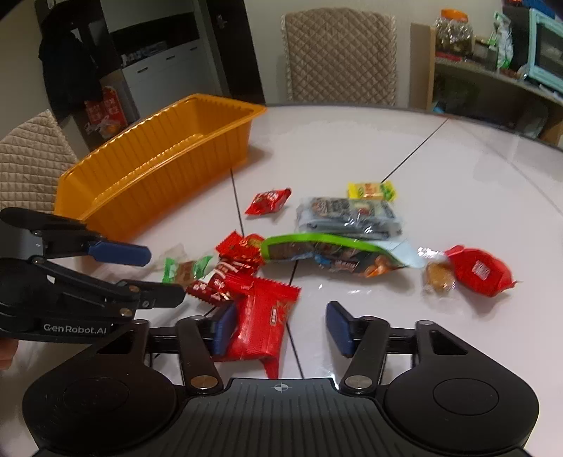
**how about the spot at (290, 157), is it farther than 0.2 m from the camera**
yes

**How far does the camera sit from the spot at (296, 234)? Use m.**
0.173

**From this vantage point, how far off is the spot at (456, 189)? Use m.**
0.238

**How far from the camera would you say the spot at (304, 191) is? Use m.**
0.267

